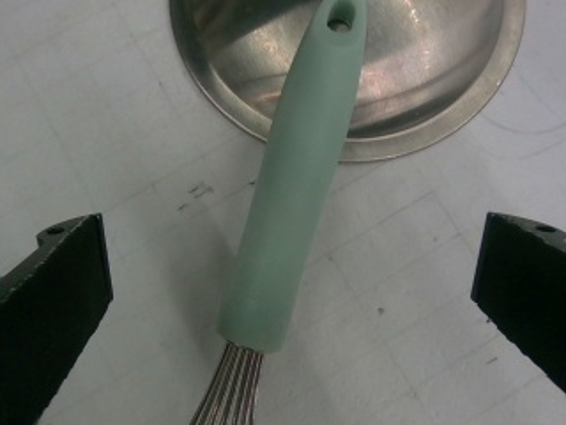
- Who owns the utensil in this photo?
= I can't tell who owns it from the photo.
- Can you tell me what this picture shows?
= A whisk with a pale green handle lies between two black gripper fingers, its handle end over a round, shiny metal dish on a pale, marked surface.
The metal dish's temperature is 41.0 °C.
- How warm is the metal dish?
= The metal dish is at 41.0 °C.
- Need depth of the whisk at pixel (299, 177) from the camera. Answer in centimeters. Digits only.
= 11
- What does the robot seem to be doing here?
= The open gripper seems to be lined up to grasp the whisk by its handle, or to have just let go of it.
